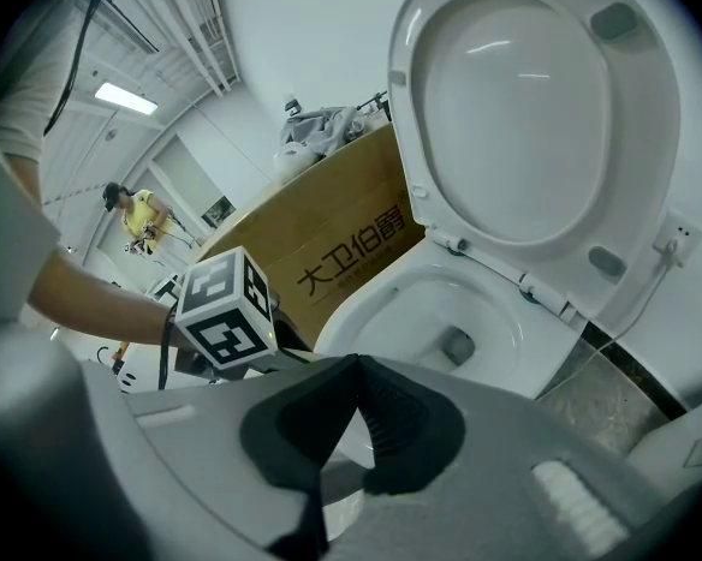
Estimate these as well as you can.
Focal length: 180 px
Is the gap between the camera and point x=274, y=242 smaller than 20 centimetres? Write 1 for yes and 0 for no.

0

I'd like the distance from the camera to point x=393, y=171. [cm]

39.1

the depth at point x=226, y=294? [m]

0.121

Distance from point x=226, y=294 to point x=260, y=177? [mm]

3520

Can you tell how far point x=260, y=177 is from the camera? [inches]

108.0

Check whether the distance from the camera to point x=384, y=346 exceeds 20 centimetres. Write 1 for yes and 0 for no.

1

